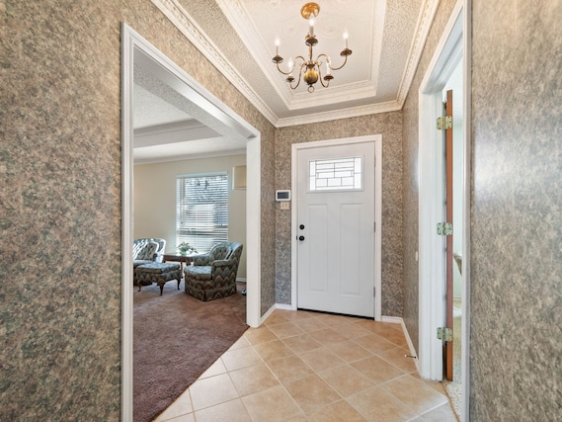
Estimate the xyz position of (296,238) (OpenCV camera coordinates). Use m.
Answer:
(0.20, 0.37, 3.44)

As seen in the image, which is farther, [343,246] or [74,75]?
[343,246]

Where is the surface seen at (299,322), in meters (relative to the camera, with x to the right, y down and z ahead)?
(0.22, 1.33, 3.06)

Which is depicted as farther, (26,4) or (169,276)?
(169,276)

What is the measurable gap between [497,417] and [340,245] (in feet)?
7.90

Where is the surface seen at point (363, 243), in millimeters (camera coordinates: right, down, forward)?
(1017, 404, 3214)

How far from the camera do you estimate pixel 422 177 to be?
2.04 metres

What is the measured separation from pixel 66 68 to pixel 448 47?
1897 mm

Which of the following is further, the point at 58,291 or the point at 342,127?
the point at 342,127

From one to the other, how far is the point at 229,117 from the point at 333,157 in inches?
59.9

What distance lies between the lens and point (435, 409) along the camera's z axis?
1.72 m

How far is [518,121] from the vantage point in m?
0.80

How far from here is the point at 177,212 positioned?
5585 mm

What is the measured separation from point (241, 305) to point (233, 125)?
8.15 ft

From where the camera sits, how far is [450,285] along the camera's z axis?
1.97 meters

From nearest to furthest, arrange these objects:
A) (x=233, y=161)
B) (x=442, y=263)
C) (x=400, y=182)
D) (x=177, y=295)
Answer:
(x=442, y=263) → (x=400, y=182) → (x=177, y=295) → (x=233, y=161)

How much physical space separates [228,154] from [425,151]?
12.7 feet

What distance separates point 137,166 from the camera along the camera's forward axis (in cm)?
578

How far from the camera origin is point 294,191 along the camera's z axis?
11.3ft

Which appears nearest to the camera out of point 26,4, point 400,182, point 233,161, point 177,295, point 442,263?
point 26,4

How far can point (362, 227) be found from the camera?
3.22 meters

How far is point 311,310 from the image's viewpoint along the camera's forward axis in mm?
3395

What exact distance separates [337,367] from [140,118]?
399 cm
